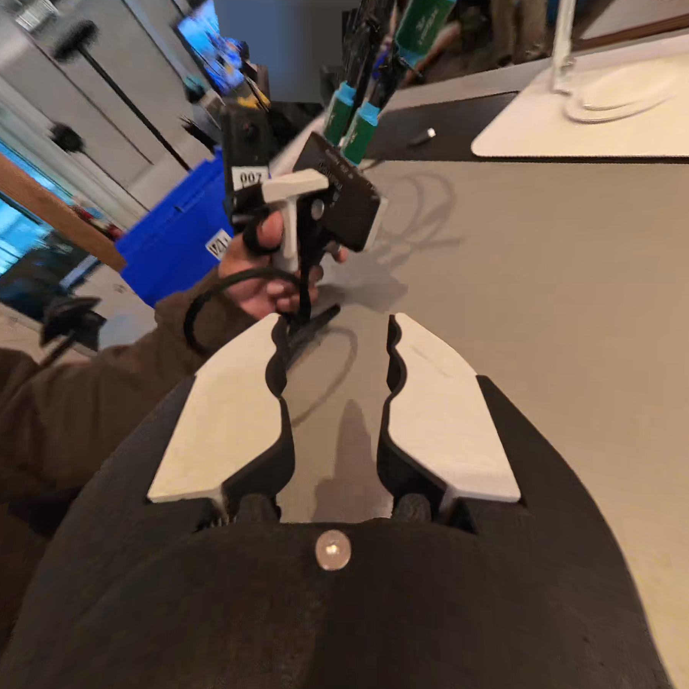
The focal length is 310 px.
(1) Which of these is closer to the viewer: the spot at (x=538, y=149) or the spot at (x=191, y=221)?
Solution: spot at (x=538, y=149)
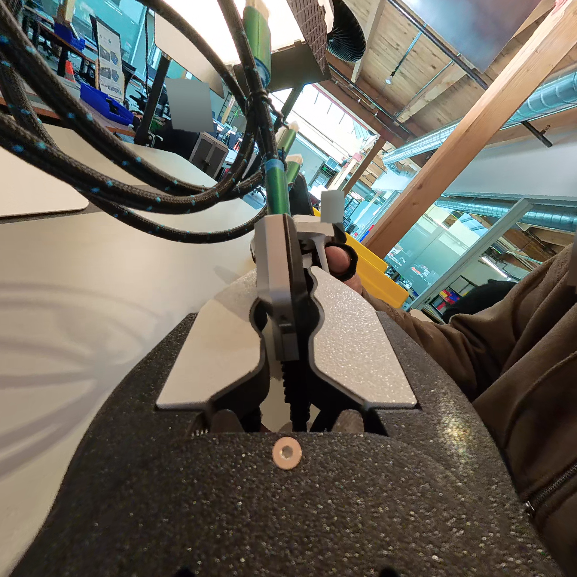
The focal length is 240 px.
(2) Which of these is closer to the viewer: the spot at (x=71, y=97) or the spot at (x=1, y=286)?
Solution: spot at (x=71, y=97)
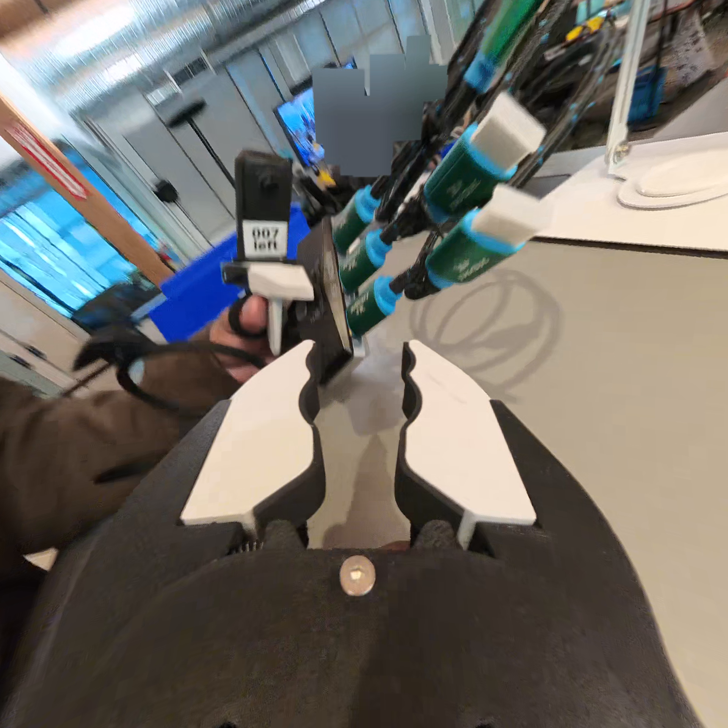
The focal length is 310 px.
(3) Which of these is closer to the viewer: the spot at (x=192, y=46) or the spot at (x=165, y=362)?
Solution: spot at (x=165, y=362)
